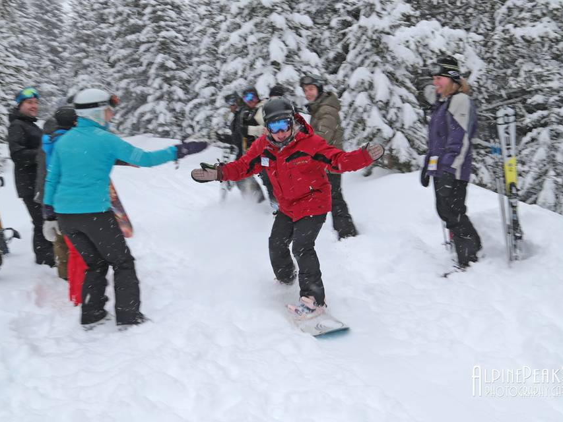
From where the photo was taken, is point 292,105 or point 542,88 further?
point 542,88

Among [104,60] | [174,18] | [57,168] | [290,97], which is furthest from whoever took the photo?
[104,60]

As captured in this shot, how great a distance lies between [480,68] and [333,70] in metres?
4.70

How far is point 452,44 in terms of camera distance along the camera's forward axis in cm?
1207

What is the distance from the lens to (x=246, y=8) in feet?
48.1

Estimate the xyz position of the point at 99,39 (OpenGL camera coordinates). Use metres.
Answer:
(-12.41, 11.76, -29.85)

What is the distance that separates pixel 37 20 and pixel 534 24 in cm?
4096

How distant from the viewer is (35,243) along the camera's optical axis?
233 inches

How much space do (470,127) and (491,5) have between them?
1465cm

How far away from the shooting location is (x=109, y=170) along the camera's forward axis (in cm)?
420

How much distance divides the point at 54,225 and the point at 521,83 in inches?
580

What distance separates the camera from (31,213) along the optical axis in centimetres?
578

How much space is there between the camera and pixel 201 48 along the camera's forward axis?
22506mm

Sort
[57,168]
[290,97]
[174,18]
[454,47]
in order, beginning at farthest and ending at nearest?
1. [174,18]
2. [290,97]
3. [454,47]
4. [57,168]

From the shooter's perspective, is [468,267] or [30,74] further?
[30,74]

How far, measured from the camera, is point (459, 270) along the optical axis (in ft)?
17.1

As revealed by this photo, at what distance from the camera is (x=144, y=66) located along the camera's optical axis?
24682 millimetres

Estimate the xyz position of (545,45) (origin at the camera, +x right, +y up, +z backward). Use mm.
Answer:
(8472, 5305, -13922)

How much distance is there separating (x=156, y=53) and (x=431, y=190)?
2131 cm

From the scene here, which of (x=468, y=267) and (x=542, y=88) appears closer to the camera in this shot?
(x=468, y=267)

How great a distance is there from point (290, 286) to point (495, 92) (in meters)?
14.0

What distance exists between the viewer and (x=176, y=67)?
25502mm

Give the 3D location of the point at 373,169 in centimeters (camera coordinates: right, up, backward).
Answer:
(257, 115, -1216)
